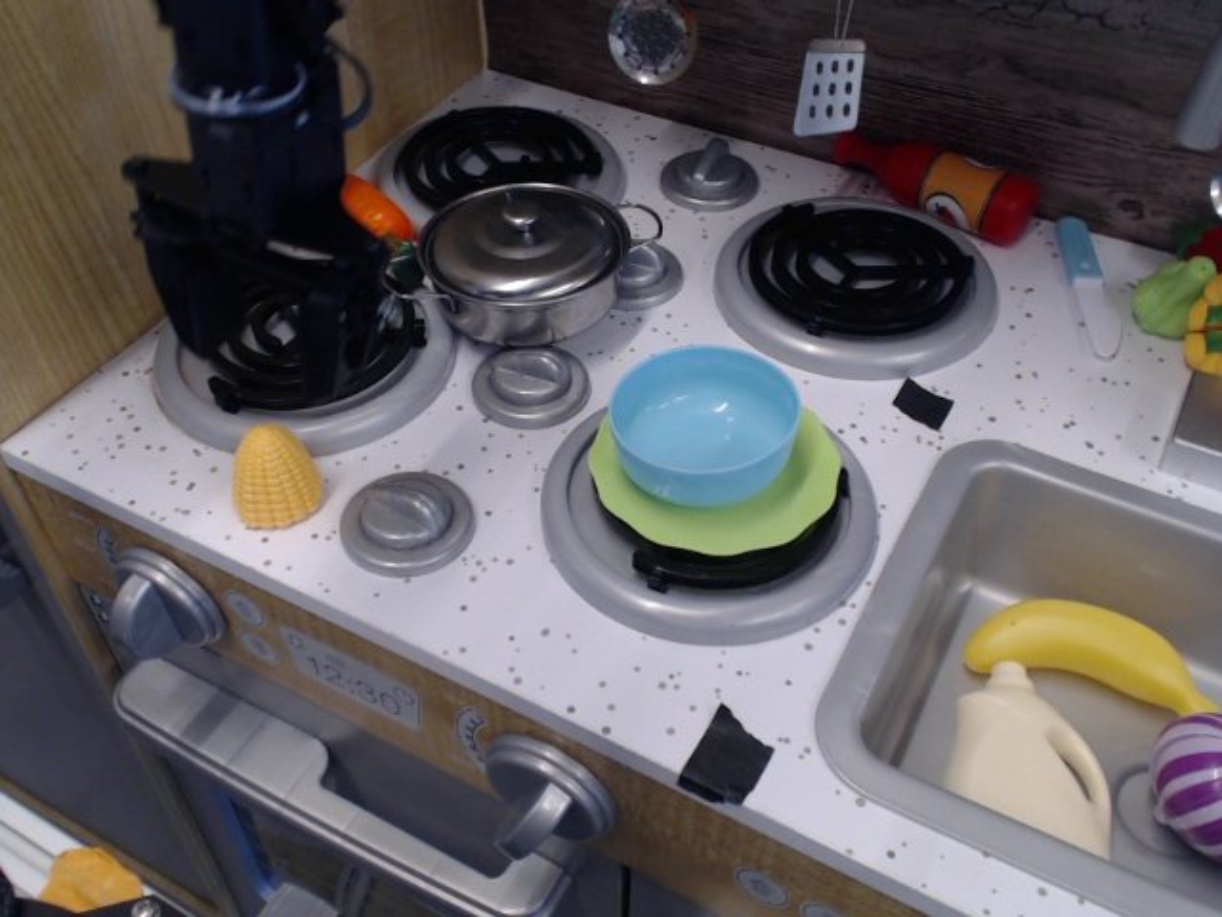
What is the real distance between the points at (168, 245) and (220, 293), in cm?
3.7
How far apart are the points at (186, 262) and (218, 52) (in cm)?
9.0
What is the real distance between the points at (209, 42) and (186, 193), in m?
0.064
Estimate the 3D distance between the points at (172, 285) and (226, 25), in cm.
10.6
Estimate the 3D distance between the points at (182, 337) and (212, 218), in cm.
6.1
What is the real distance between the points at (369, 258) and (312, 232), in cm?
2.3
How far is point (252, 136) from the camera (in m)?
0.350
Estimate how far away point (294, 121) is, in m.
0.364
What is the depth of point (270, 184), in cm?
36.3
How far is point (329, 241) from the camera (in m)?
0.372
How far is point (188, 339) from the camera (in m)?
0.421
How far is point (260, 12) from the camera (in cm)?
32.7
